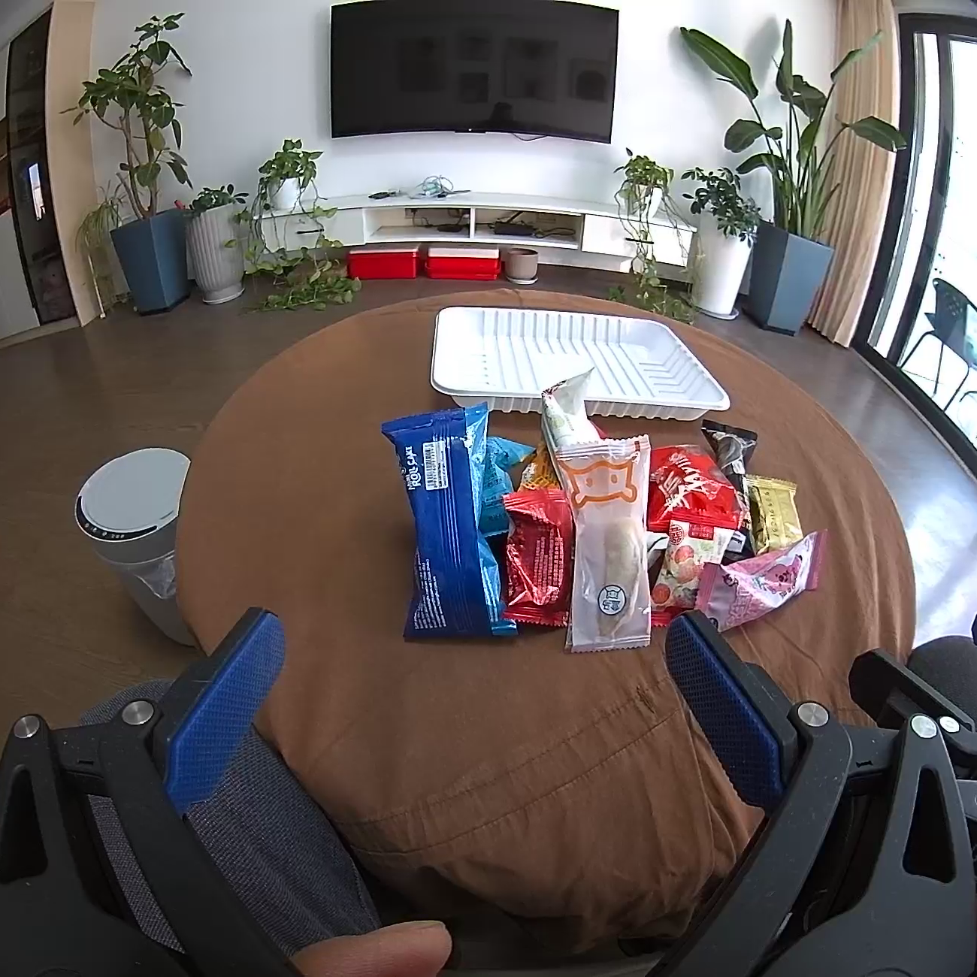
If the red packet located at column 538, row 561 tows the pink packet located at column 763, row 579 behind it, which way is the pair heading in the image, right or left? left
To centre the grey lidded bin located at column 131, row 536 in the photo, should the camera be panned right or left? left
If the frame stays fixed, which way must the picture move to put the pink packet located at column 763, row 579 in the centre, left or right? left
If this photo were placed immediately to the right of another photo, would the grey lidded bin located at column 131, row 536 be closer to the join than to this photo's outer edge? yes
